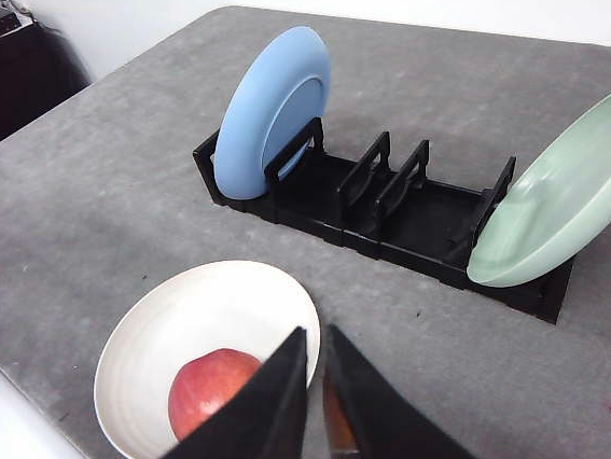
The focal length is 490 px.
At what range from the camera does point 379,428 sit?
68 mm

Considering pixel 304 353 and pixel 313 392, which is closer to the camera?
pixel 304 353

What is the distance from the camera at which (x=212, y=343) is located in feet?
1.52

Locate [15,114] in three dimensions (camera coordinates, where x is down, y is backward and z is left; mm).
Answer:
(-378, -1627, 954)

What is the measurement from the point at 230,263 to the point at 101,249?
19.3cm

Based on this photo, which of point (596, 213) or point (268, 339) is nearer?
point (596, 213)

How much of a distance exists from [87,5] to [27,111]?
45.0 cm

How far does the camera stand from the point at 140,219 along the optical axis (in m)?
0.62

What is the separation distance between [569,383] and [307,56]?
36.8 cm

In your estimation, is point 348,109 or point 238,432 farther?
point 348,109

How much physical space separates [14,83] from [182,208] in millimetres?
1319

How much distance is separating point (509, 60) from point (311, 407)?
57.4 centimetres

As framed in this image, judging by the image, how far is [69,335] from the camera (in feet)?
1.67

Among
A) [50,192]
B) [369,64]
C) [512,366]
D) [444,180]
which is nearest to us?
[512,366]

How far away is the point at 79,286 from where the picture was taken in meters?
0.56

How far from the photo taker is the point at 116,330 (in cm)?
46.4

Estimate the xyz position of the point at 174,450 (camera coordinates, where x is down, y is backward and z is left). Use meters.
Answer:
(0.028, -0.063, 0.017)

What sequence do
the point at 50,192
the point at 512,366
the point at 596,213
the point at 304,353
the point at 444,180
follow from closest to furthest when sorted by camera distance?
1. the point at 304,353
2. the point at 596,213
3. the point at 512,366
4. the point at 444,180
5. the point at 50,192

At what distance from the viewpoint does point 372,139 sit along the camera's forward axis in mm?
642

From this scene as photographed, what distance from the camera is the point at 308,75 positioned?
19.47 inches

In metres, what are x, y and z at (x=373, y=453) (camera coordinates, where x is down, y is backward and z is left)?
(0.029, -0.063, -0.009)

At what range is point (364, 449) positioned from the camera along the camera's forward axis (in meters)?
0.07

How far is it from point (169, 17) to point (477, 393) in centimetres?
119.0
